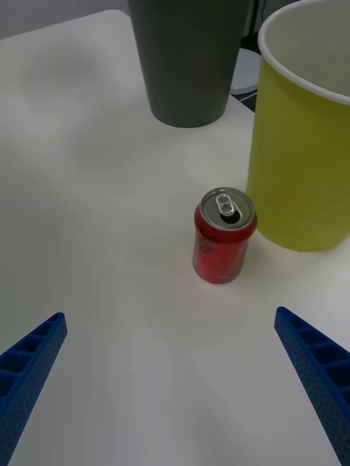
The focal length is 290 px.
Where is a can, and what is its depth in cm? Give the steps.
Location: (223, 237)
Edges: (195, 234), (250, 236)
Apparent size = √((250 - 195)² + (236 - 234)²) = 55 px
Real size ≈ 5.5 cm
Depth = focal length · real size / apparent size = 290 · 5.5 / 55 = 29.0 cm
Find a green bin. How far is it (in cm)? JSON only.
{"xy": [302, 137], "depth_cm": 25.2}
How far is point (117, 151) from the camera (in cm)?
51.3
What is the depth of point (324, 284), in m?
0.36
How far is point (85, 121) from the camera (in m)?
0.57
